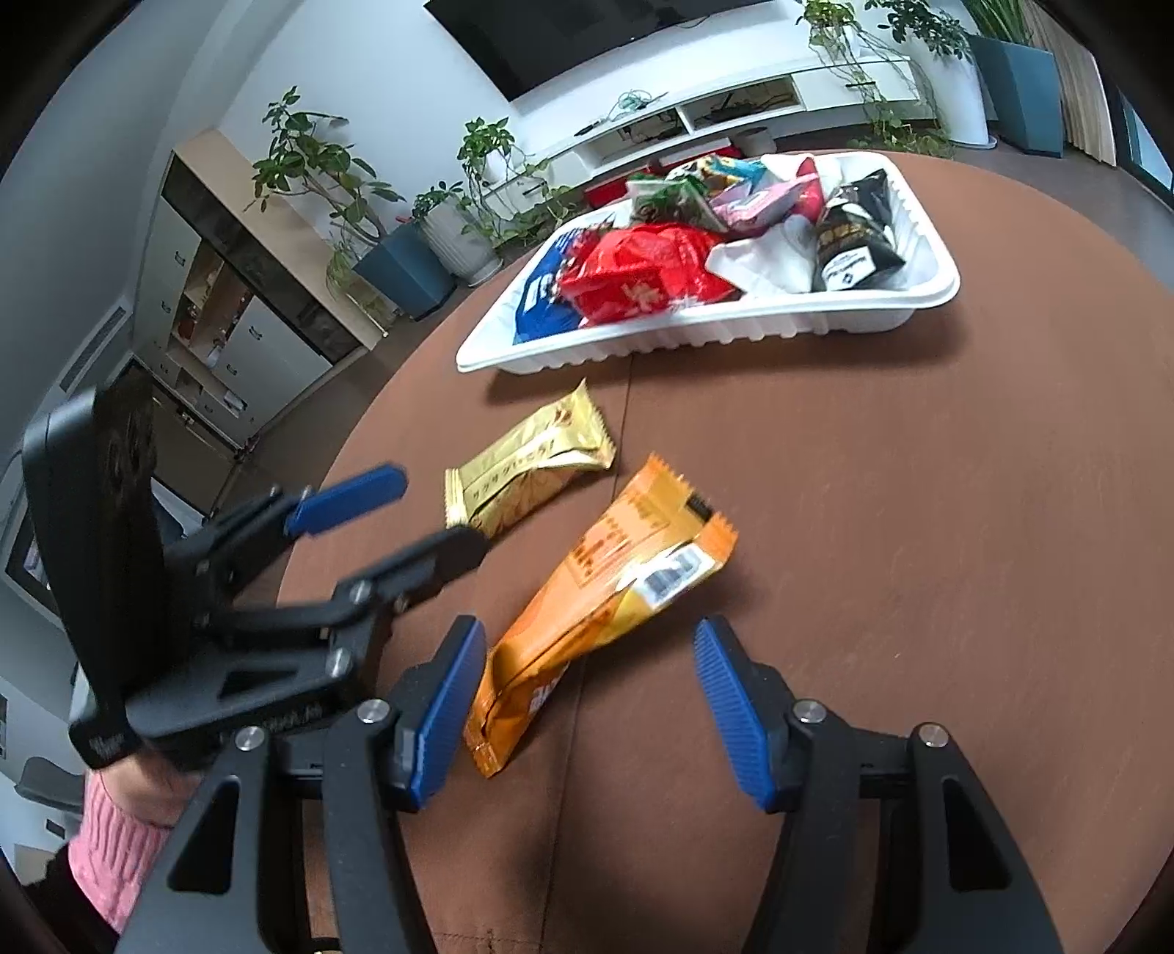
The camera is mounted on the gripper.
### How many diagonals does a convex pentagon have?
A convex pentagon has five diagonals.

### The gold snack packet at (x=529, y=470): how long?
about 87mm

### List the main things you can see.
Snack packets, white tray, brown table, grippers, potted plants, TV, cabinets

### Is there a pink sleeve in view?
Yes, a pink knitted sleeve can be seen at the lower left.

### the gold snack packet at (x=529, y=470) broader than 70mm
nope

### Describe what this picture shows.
Two black grippers with blue pads are over a round brown table that holds wrapped snacks and a white tray full of packets, in a room with plants and a TV.

